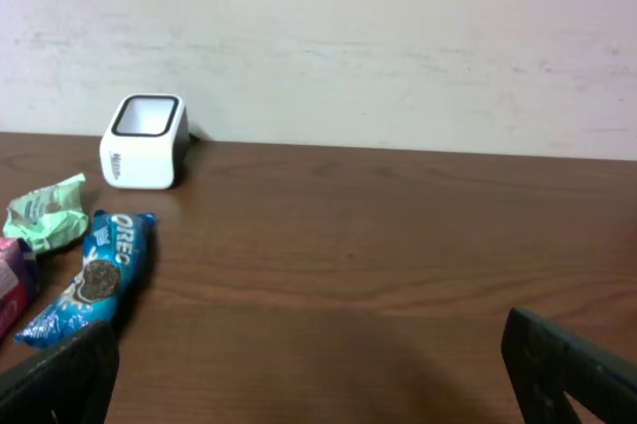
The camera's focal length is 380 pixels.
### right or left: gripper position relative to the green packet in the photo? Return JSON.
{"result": "right"}

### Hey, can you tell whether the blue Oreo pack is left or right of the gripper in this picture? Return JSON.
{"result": "left"}

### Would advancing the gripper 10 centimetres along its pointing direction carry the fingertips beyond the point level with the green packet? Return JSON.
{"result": false}

